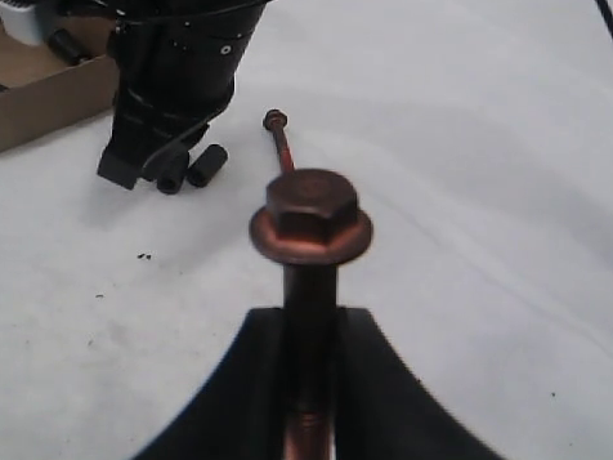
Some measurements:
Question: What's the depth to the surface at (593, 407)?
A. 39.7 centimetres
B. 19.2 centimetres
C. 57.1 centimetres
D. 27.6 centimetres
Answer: A

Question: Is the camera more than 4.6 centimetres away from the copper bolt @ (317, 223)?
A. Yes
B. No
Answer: A

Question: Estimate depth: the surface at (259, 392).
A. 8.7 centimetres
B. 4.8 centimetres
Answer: A

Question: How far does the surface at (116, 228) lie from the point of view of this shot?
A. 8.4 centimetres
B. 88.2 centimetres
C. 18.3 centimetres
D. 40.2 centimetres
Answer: D

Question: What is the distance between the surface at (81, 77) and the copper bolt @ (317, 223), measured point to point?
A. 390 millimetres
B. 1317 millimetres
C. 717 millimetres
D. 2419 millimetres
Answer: A

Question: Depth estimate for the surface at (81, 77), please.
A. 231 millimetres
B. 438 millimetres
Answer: B

